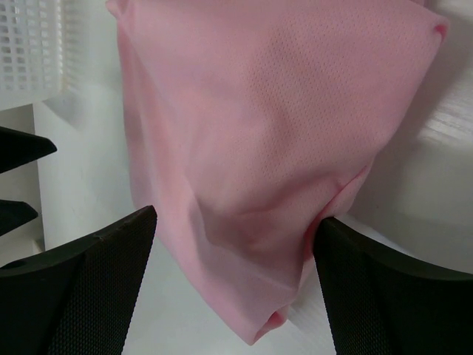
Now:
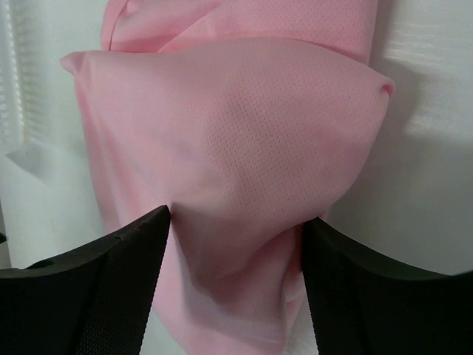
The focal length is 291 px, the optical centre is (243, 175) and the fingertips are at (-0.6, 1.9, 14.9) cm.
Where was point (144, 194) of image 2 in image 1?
[174, 139]
